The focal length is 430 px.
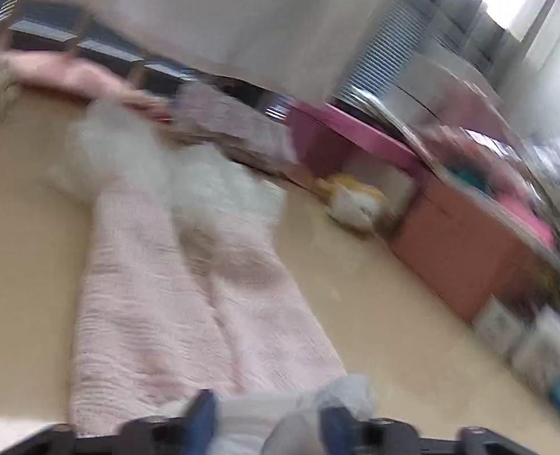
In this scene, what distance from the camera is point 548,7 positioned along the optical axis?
1031mm

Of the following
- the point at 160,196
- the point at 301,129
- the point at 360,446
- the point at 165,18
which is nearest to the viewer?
the point at 360,446

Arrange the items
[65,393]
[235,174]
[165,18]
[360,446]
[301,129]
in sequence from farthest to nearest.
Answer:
1. [301,129]
2. [165,18]
3. [235,174]
4. [65,393]
5. [360,446]

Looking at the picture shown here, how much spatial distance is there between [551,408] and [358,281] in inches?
11.67

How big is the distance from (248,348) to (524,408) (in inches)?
13.15

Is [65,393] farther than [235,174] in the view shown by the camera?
No

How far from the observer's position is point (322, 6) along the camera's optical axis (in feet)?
2.365

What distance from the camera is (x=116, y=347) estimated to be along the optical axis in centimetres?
17.2

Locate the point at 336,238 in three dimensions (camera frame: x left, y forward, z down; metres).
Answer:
(-0.071, 0.540, 0.013)

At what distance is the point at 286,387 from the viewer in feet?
0.679

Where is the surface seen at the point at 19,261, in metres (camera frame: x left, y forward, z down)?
(0.135, 0.196, 0.013)

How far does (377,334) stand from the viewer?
0.342 meters

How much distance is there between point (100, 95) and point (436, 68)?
2.154ft

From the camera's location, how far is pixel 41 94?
48.5 cm

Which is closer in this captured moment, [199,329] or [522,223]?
[199,329]

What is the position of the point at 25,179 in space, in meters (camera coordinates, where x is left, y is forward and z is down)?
(0.185, 0.278, -0.042)

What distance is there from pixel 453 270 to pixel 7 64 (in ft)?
1.925

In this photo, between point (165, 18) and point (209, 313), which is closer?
point (209, 313)

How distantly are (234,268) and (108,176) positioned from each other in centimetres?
10.4

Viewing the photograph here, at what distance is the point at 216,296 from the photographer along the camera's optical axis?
0.256 meters

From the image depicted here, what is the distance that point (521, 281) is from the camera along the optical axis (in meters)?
0.509

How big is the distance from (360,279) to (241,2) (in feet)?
1.800

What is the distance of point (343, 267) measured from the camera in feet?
1.475
